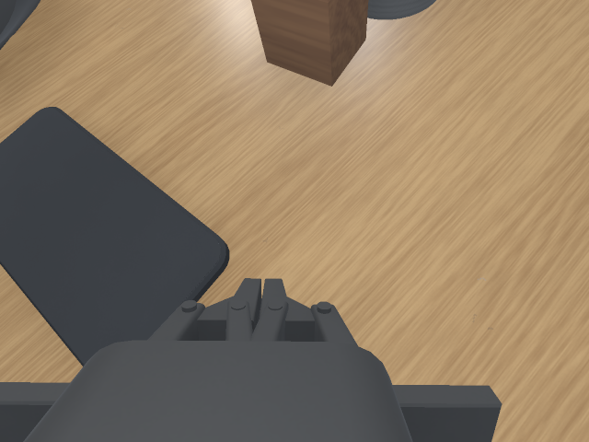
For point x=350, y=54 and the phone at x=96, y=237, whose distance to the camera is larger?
point x=350, y=54

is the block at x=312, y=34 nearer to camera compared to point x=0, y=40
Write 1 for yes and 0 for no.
1

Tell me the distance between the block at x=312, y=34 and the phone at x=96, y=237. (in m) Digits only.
0.138

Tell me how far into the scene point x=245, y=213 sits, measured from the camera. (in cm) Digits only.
16.0

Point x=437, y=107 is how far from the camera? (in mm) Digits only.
168

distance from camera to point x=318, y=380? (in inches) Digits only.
2.1

